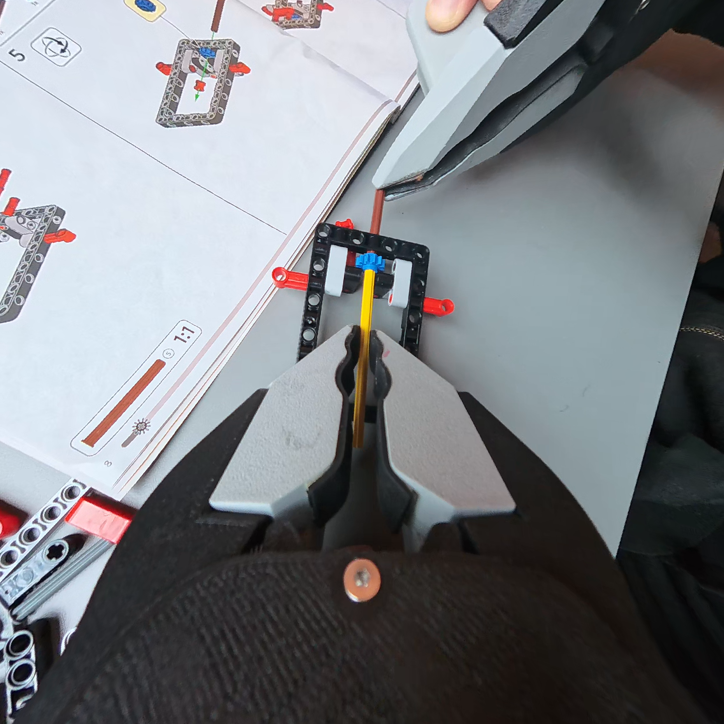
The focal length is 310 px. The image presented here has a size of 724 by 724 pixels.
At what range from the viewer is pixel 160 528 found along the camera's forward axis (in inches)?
2.39

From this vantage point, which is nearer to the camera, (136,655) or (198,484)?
(136,655)

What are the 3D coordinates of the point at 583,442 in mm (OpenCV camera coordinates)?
(123, 45, 173)

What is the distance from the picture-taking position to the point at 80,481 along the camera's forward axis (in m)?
0.117

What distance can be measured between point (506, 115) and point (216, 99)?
0.509ft

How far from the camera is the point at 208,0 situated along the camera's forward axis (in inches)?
7.32

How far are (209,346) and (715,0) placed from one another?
28.2 centimetres

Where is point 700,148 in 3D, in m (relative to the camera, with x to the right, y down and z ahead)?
(0.315, -0.197, 0.288)

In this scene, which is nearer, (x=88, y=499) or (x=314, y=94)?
(x=88, y=499)

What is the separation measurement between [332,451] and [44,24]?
0.259 metres

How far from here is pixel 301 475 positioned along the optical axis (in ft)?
0.230

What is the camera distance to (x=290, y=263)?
0.162 meters

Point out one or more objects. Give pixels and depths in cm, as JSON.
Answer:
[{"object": "yellow axle", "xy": [367, 299], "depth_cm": 14.5}, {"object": "blue gear", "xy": [369, 261], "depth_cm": 14.5}, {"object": "open instruction booklet", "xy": [133, 230], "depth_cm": 15.0}, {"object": "grey table", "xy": [537, 311], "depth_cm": 19.2}, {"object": "brown axle", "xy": [376, 216], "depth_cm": 15.4}]

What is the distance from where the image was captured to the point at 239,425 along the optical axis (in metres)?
0.084

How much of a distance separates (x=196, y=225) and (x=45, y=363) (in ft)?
0.286

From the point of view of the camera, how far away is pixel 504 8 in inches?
4.06

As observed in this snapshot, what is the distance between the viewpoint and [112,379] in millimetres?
131

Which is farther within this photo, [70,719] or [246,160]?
[246,160]
